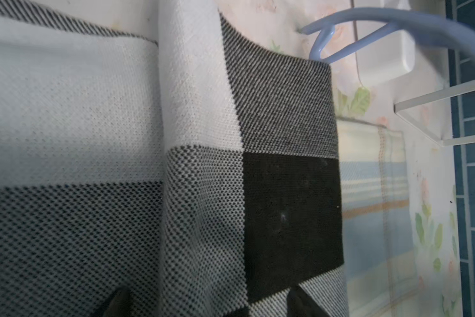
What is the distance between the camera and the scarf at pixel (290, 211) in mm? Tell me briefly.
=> Maybe 139 millimetres.
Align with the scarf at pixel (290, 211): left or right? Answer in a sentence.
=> It's right for the scarf at pixel (290, 211).
